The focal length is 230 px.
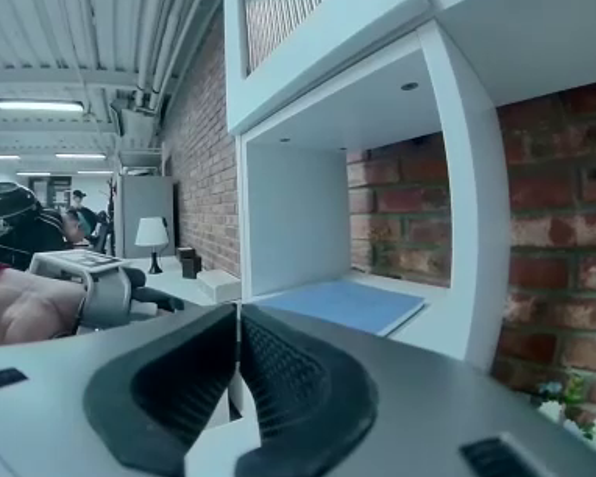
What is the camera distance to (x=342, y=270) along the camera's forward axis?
0.465m

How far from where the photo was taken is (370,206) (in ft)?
1.720

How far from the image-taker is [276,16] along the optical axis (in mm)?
201

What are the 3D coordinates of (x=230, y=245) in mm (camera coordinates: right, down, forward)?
(-345, 42, 1187)

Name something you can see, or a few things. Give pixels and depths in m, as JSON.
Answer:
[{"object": "book", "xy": [348, 306], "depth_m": 0.300}]

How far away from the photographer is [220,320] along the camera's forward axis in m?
0.098

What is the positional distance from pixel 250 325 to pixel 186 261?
135.0 centimetres

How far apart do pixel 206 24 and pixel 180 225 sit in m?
1.818

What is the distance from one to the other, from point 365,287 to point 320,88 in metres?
0.293

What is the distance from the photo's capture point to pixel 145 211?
1.919 metres

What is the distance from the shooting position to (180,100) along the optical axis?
74.98 inches

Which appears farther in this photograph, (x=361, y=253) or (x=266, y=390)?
(x=361, y=253)

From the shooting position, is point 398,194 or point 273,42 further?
point 398,194

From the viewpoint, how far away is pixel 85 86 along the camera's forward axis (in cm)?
163.1

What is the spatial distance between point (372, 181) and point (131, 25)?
98.71 inches

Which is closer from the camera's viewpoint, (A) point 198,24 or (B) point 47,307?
(B) point 47,307

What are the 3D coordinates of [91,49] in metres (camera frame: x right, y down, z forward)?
(-2.013, -1.870, 1.290)

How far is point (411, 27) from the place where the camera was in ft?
0.382
